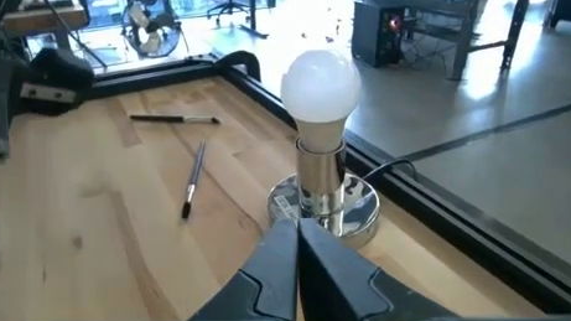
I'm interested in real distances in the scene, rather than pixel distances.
Going straight from point <366, 60> to point <295, 4> covers 5.5 feet.
Relative to the camera, point <405, 139> sits at a depth of 7.7 feet.
The camera sees point <151, 175> at a depth of 1.4 feet.
The distance between the lens and point <366, 60> is 11.6 feet.
Looking through the camera, point <222, 205> is about 1.3 feet away.
Point <274, 296> is at a depth of 0.2 feet.
As the crow flies, point <222, 205> to point <368, 61> is 11.0 feet.
Point <295, 4> is at a depth of 15.7 feet.
